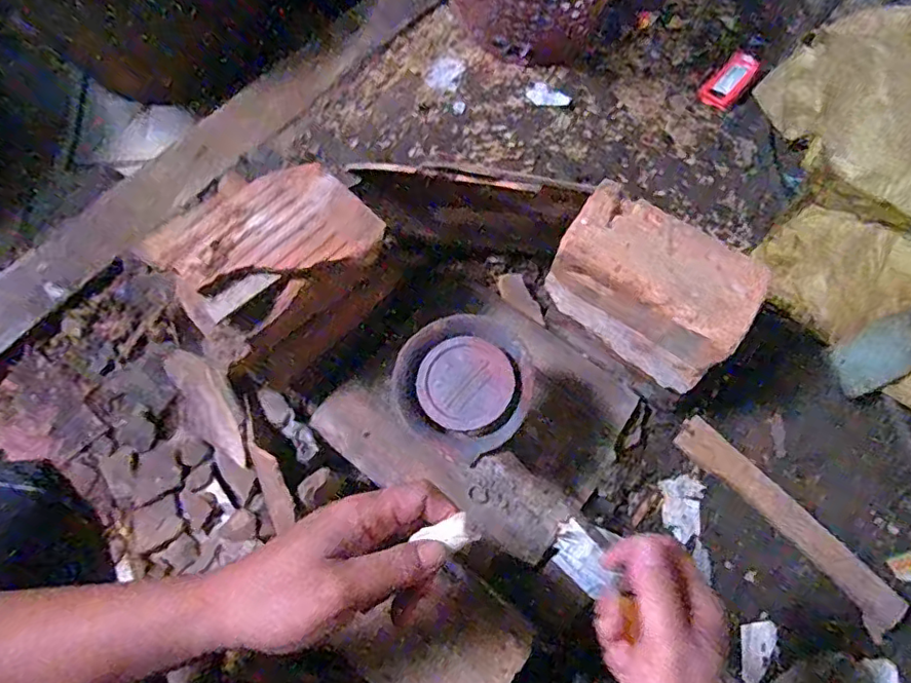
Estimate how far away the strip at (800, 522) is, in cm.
68.0
